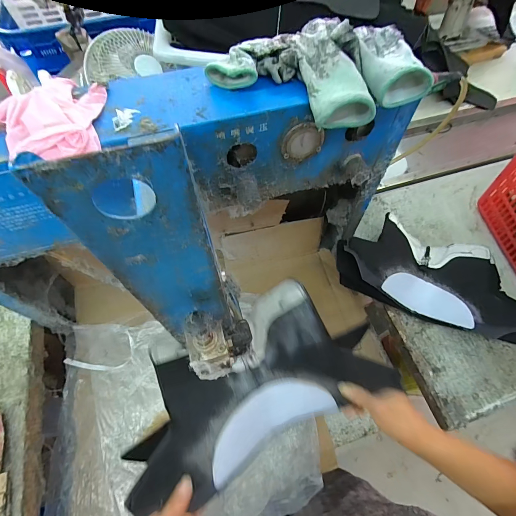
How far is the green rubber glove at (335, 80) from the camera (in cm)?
34.4
